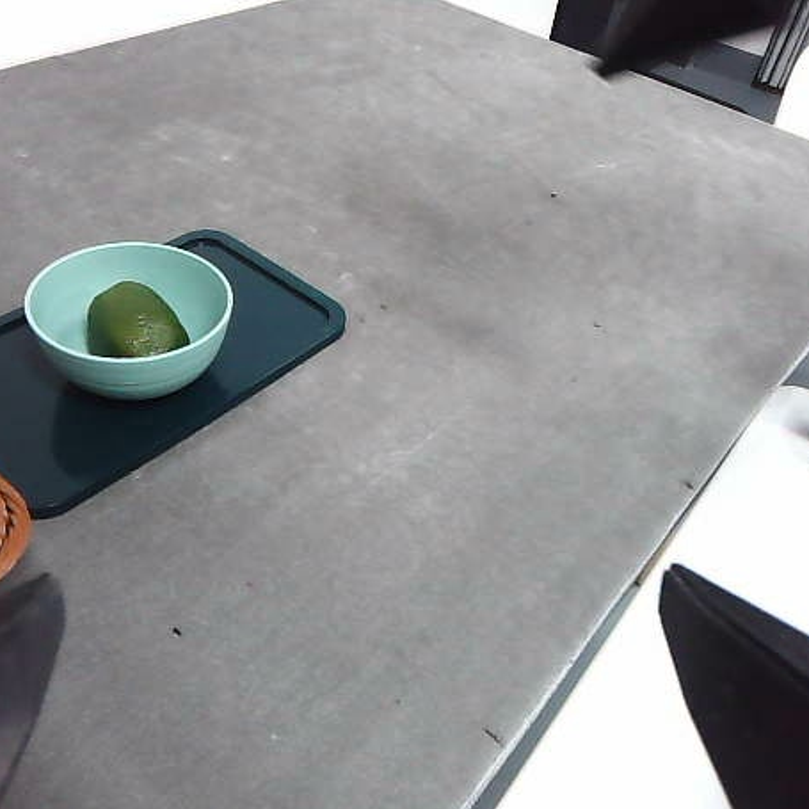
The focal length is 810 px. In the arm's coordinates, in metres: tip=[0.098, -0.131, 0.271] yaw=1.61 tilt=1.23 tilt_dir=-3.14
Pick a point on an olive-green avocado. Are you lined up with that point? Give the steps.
Olive-green avocado: at (136, 320)
Where the gripper would land if lowered vertically: below the picture
Gap right in the picture: about -0.126 m
Gap up in the picture: about 0.334 m
Picture right, in the arm's axes = (cos(yaw), sin(yaw)) = (cos(1.61), sin(1.61)) = (-0.039, 0.999)
Picture up, in the arm's axes = (-sin(yaw), cos(yaw)) = (-0.999, -0.039)
Move = gap right * picture right + gap up * picture up = -0.126 * (-0.039, 0.999) + 0.334 * (-0.999, -0.039) = (-0.329, -0.139) m
Target = tip + move = (0.098, -0.131) + (-0.329, -0.139) = (-0.231, -0.270) m
Length of the move = sqrt((-0.329)^2 + (-0.139)^2) = 0.357 m
Lined up (within 0.02 m)? 0.357 >= 0.02, so no
